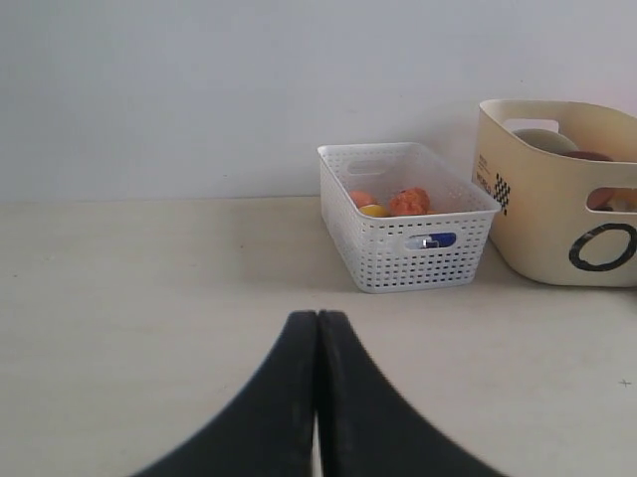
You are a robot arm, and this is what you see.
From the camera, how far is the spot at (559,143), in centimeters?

64.4 centimeters

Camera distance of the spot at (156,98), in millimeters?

614 millimeters

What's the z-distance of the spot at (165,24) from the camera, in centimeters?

57.6 centimeters

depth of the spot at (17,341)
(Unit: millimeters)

415 millimeters

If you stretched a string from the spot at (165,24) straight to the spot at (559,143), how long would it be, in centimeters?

51.4 centimeters

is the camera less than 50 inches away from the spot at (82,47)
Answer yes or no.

yes

